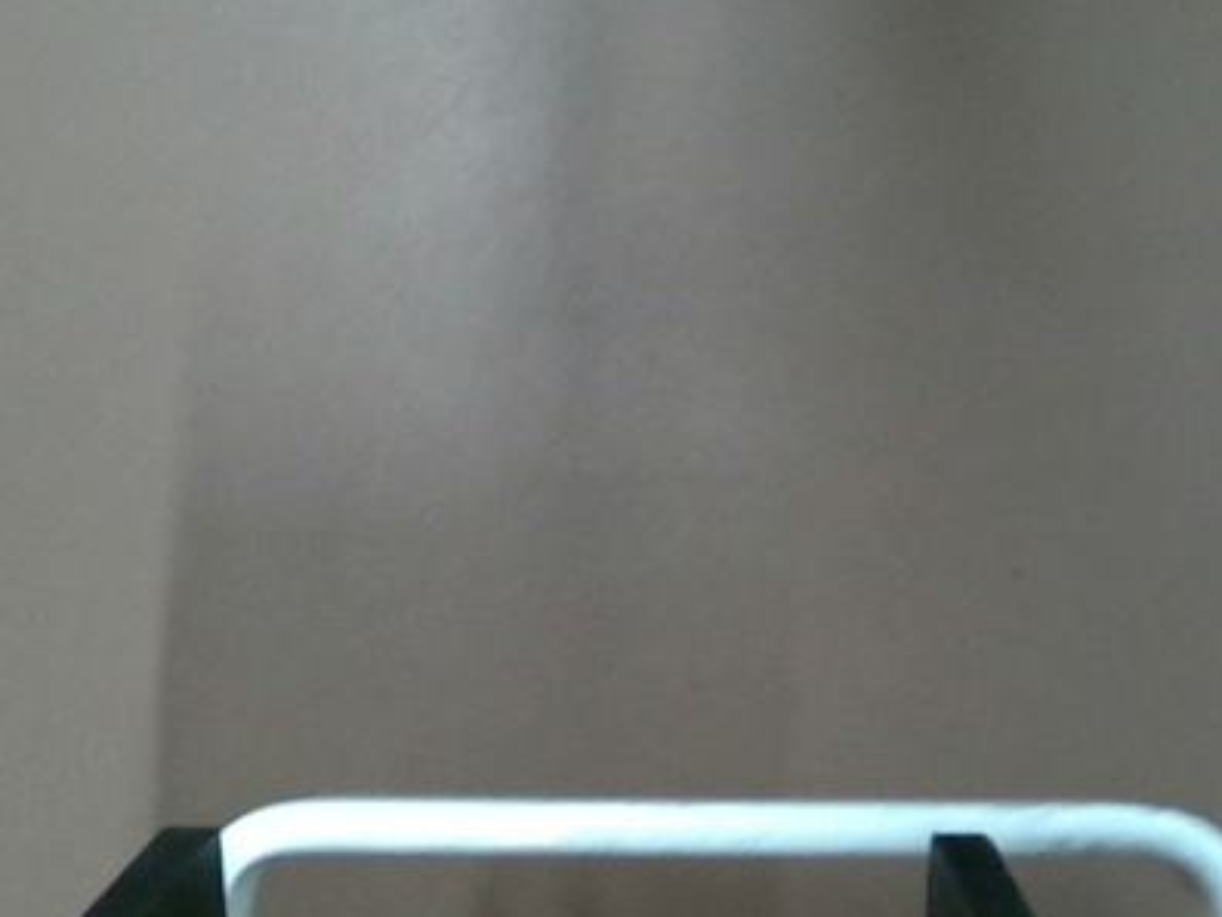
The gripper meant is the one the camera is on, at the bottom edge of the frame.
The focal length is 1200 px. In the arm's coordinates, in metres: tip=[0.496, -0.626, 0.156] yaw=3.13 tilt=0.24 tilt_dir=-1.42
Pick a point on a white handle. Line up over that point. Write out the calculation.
White handle: at (316, 825)
Spot straight below the gripper: (640, 763)
Error right in the picture: about -0.057 m
Error up in the picture: about -0.001 m
Picture right, in the arm's axes = (cos(yaw), sin(yaw)) = (cos(3.13), sin(3.13)) = (-1.000, 0.012)
Picture up, in the arm's axes = (-sin(yaw), cos(yaw)) = (-0.012, -1.000)
Move = error right * picture right + error up * picture up = -0.057 * (-1.000, 0.012) + (-0.001) * (-0.012, -1.000) = (0.057, 0.000) m
Goal = tip + move = (0.496, -0.626) + (0.057, 0.000) = (0.553, -0.626) m
Distance to move = sqrt(0.057^2 + 0.000^2) = 0.057 m
Already lined up (within 0.02 m)? 0.057 >= 0.02, so no
